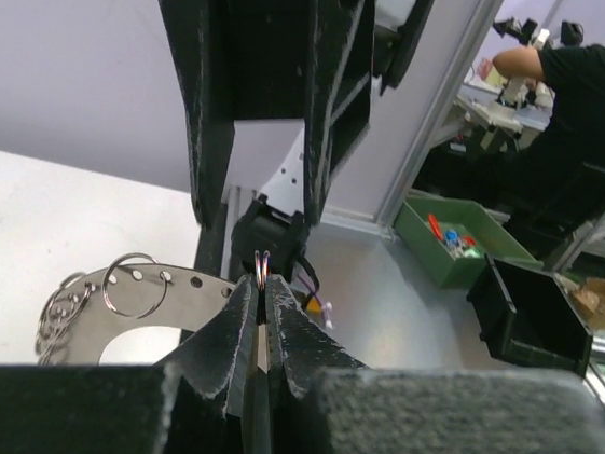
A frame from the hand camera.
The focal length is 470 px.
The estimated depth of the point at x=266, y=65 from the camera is 21.4 cm.
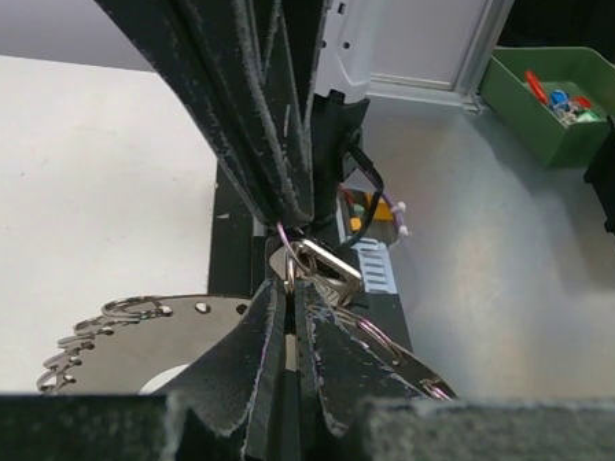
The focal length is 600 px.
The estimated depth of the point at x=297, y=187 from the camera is 14.5 cm.
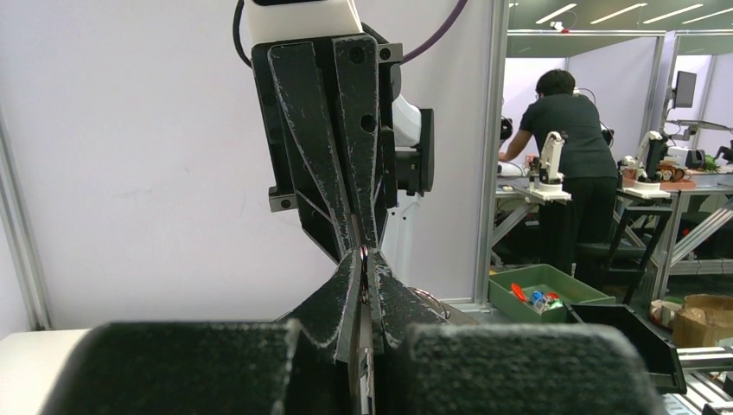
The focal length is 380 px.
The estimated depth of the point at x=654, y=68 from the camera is 235.7 cm.
